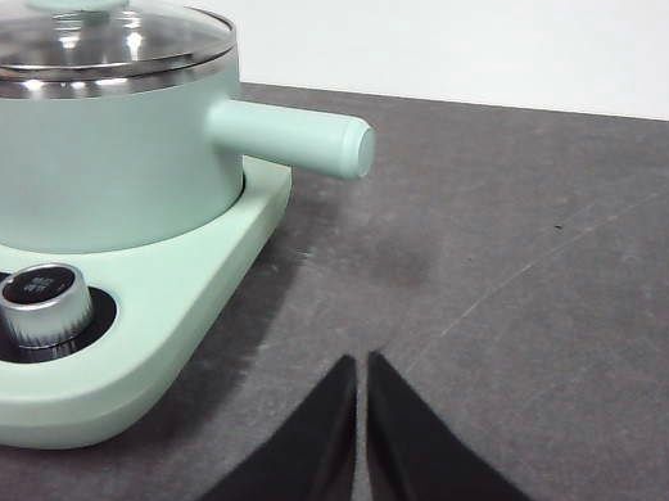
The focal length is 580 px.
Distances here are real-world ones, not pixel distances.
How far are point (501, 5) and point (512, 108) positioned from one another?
0.118 metres

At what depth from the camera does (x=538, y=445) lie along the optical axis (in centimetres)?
26.9

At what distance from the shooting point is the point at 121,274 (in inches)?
11.14

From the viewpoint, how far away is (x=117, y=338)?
0.244m

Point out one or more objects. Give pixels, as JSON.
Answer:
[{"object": "steamer", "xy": [80, 34]}]

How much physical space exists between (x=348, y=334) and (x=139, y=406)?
4.98 inches

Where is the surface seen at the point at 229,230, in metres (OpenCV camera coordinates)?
(-0.058, -0.011, 0.320)

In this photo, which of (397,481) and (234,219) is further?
(234,219)

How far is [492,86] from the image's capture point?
2.252 feet

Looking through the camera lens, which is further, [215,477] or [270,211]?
[270,211]

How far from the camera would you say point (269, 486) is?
0.076 m

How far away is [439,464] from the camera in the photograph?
3.10 inches

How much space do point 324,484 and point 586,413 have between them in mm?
244

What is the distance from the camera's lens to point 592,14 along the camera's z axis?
0.622 meters

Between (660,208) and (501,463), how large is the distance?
31.5 centimetres

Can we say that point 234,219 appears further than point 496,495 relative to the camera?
Yes

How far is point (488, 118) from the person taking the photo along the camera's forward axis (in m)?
0.654

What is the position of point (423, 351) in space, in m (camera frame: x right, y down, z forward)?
(0.049, 0.056, 0.322)
